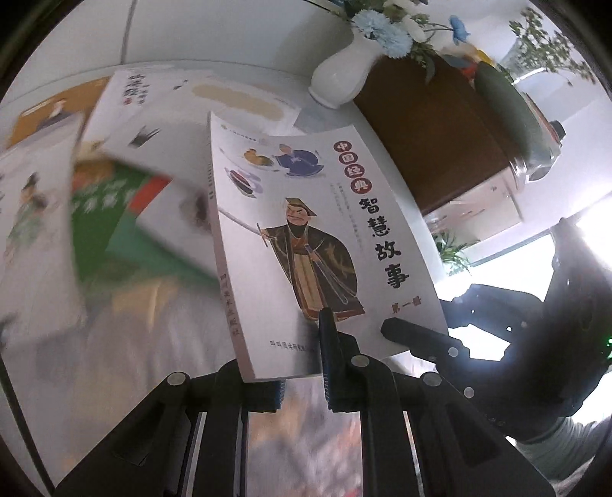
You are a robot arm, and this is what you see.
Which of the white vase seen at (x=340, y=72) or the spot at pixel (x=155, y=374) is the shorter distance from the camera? spot at pixel (x=155, y=374)
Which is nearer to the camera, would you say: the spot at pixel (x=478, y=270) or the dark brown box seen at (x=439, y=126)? dark brown box seen at (x=439, y=126)
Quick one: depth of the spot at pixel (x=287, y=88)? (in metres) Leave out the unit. 0.344
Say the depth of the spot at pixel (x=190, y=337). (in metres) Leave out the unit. 0.150
